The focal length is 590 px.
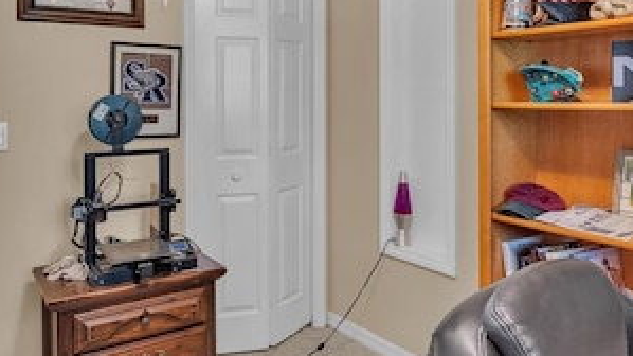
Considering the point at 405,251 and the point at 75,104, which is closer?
the point at 75,104

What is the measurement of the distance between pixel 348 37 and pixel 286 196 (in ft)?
3.08

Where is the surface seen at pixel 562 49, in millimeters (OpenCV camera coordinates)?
(905, -481, 2189)

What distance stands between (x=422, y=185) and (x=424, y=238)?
26 centimetres

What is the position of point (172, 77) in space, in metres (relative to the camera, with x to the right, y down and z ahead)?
(-0.70, -0.49, 2.79)

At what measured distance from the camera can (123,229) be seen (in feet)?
9.00

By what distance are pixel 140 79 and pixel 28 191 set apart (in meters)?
0.69

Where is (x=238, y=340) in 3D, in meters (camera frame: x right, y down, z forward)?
(-0.42, 0.82, 3.18)

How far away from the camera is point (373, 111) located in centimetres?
310

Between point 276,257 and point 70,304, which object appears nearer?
point 70,304

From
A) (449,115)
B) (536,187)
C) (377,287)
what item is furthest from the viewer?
(377,287)

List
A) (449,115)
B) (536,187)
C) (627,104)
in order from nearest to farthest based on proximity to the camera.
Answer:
(627,104), (536,187), (449,115)

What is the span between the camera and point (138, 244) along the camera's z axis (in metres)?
2.49

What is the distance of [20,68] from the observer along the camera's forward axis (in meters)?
2.37

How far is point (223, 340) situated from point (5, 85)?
5.43 ft

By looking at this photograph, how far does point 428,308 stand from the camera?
2939mm

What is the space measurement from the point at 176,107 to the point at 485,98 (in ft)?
4.77

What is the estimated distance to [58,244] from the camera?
2.57 m

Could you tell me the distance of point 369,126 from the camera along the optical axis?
10.3 ft

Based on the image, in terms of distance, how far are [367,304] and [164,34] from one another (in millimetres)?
1765

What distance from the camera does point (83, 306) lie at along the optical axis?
2160mm

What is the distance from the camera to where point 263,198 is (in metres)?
3.15

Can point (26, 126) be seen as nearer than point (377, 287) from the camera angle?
Yes
